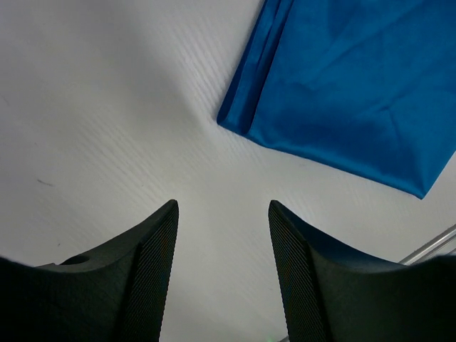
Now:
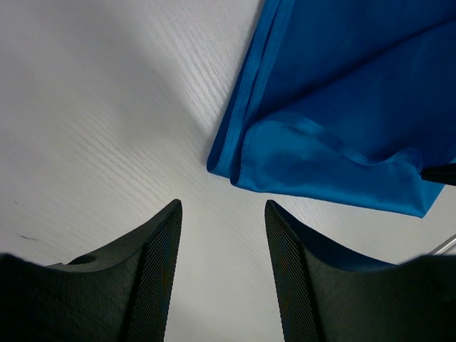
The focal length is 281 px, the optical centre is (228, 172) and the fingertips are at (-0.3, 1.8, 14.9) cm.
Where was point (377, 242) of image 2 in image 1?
[376, 223]
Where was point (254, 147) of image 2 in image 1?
[264, 100]
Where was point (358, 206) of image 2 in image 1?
[360, 176]
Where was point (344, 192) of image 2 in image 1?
[347, 158]
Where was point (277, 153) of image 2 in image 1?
[286, 110]
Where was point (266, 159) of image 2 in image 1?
[276, 114]
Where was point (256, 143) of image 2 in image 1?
[267, 98]
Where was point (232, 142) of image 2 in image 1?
[243, 95]
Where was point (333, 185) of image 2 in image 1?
[336, 149]
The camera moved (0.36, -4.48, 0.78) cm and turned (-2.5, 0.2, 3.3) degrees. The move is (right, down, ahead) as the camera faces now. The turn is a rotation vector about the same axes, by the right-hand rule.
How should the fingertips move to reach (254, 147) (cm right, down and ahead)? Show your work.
Same point in image 1: (264, 100)
Lens distortion: small
Without the rotation = (264, 100) rotated by (2.5, -0.2, -3.3) degrees = (259, 85)
Disparity in y = 85 - 147 = -62 px
Pixels from centre = 85 - 172 = -87 px
Depth = (focal length * move down - pixels from centre * move ahead) / disparity = (281 * (-4.48) - (-87) * 0.78) / (-62) = (-1258.88 - (-67.86)) / (-62) = -1191.02 / (-62) = 19.2 cm
Right of the camera = (x - centre x) * depth / focal length = (254 - 228) * 19.2 / 281 = 1.8 cm
Down from the camera = (y - centre y) * depth / focal length = (147 - 172) * 19.2 / 281 = -1.7 cm
From the fingertips = (right, down, depth) - fingertips = (1.8, -1.7, 19.2) - (-0.3, 1.8, 14.9) = (2.1, -3.5, 4.3) cm
Would closing now pinch that exact spot? no
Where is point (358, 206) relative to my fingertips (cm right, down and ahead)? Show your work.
Same point in image 1: (360, 176)
Lens distortion: small
Without the rotation = (360, 176) rotated by (2.5, -0.2, -3.3) degrees = (359, 156)
Disparity in y = 156 - 206 = -50 px
Pixels from centre = 156 - 172 = -16 px
Depth = (focal length * move down - pixels from centre * move ahead) / disparity = (281 * (-4.48) - (-16) * 0.78) / (-50) = (-1258.88 - (-12.48)) / (-50) = -1246.4 / (-50) = 24.9 cm
Right of the camera: about 11.7 cm
Down from the camera: about 3.1 cm
From the fingertips = (right, down, depth) - fingertips = (11.7, 3.1, 24.9) - (-0.3, 1.8, 14.9) = (12.0, 1.3, 10.0) cm
Would closing now pinch that exact spot? no
